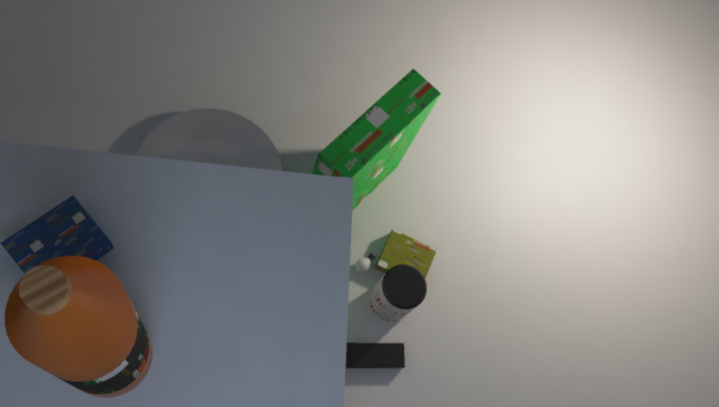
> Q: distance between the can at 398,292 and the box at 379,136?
About 0.264 m, straight-line.
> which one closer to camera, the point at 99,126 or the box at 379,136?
The box at 379,136 is closest.
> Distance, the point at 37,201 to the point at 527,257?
It comes to 0.851 m.
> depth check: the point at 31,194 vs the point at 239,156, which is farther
Looks like the point at 239,156.
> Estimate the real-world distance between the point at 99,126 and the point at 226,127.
About 0.219 m, straight-line.
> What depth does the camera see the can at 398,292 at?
It's about 1.121 m away.
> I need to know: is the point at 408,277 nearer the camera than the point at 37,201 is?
nope
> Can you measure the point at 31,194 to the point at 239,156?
0.499 m
